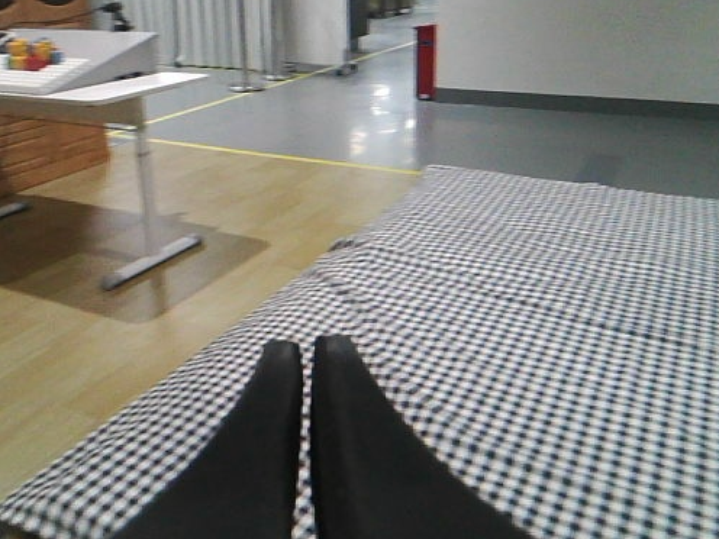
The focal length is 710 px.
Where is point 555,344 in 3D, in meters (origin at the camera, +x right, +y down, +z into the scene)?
(0.279, 0.105, 1.068)

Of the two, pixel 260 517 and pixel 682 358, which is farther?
pixel 682 358

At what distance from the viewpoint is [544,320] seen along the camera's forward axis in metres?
1.134

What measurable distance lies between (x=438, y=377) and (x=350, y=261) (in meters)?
0.430

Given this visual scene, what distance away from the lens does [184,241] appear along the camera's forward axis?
8.975 feet

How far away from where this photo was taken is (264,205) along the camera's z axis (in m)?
3.190

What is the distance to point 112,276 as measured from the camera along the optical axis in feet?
8.016

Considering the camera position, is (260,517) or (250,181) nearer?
(260,517)

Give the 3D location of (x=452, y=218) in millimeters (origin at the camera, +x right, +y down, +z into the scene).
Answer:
(202, -112, 1574)

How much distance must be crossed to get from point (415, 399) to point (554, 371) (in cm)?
20.4

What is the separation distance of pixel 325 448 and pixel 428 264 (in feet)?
4.126

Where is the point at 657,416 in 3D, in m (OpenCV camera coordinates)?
(0.355, 0.174, 0.916)

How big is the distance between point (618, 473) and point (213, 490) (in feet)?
2.695

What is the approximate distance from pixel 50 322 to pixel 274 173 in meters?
1.674

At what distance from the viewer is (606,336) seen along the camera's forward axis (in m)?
1.092

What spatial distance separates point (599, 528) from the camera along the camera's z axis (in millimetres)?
742

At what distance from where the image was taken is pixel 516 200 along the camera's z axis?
1.673 meters

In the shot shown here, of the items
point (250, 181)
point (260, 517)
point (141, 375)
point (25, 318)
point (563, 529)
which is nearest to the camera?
point (260, 517)

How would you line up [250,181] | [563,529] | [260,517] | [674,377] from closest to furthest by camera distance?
[260,517], [563,529], [674,377], [250,181]

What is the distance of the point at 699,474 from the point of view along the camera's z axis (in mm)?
824

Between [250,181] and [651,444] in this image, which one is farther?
[250,181]

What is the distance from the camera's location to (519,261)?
134.2 centimetres

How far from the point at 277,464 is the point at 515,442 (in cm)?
81.7
